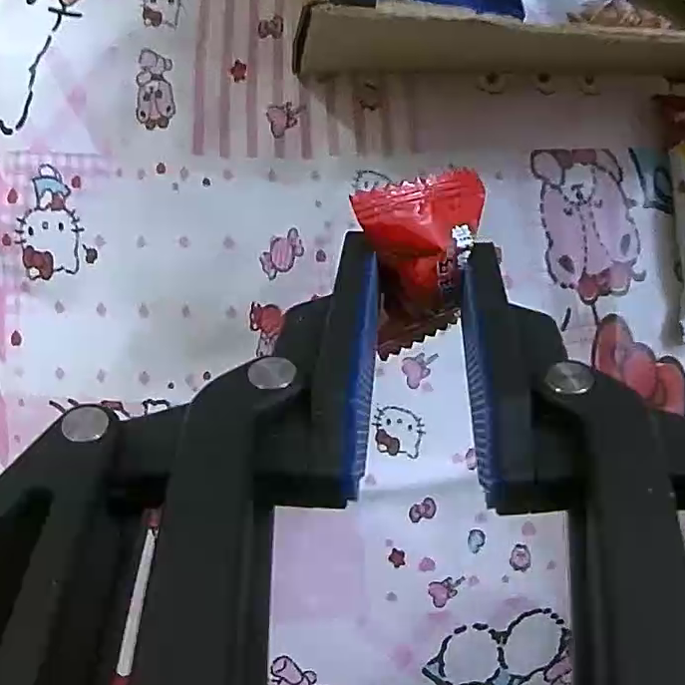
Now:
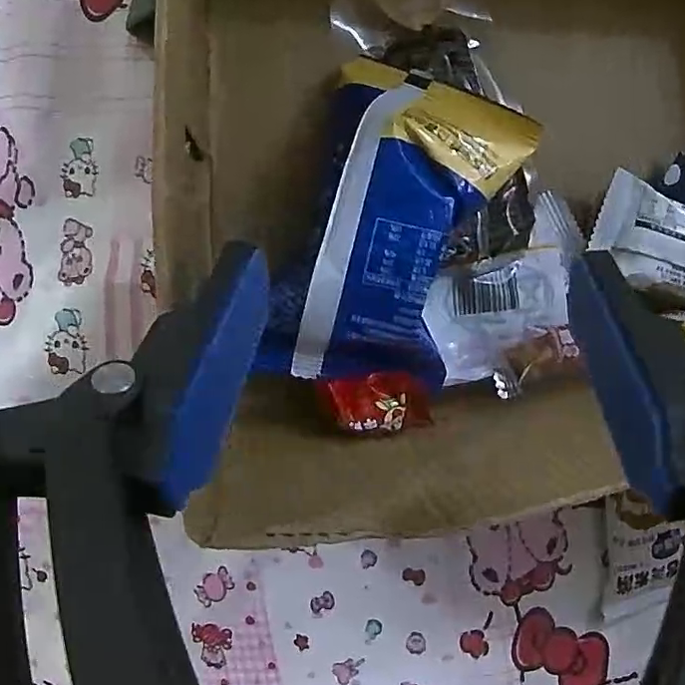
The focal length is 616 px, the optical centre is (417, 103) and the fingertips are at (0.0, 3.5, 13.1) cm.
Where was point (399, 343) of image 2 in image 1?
out of view
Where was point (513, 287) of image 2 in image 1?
out of view
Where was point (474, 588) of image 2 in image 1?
[551, 279]
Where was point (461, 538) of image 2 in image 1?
[536, 217]
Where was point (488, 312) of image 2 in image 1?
out of view
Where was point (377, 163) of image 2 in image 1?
out of view
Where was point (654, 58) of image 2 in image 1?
out of view
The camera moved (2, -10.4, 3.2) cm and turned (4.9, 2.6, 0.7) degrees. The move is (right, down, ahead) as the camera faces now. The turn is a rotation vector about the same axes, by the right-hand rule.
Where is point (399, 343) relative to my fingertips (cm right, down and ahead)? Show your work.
Same point in image 1: out of view, so can't triangulate
Depth by eye ≈ 17.6 cm
Right of the camera ≈ -0.5 cm
Down from the camera ≈ 7.3 cm
Offset = (right, down, depth) - fingertips = (-0.5, 7.3, 17.6) - (0.0, 3.5, 13.1) = (-0.5, 3.8, 4.5) cm
Between the fingers? no
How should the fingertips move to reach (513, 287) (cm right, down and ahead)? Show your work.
Same point in image 1: out of view, so can't triangulate
Depth by eye ≈ 21.6 cm
Right of the camera ≈ 3.5 cm
Down from the camera ≈ 6.7 cm
Offset = (right, down, depth) - fingertips = (3.5, 6.7, 21.6) - (0.0, 3.5, 13.1) = (3.5, 3.2, 8.5) cm
Between the fingers? no
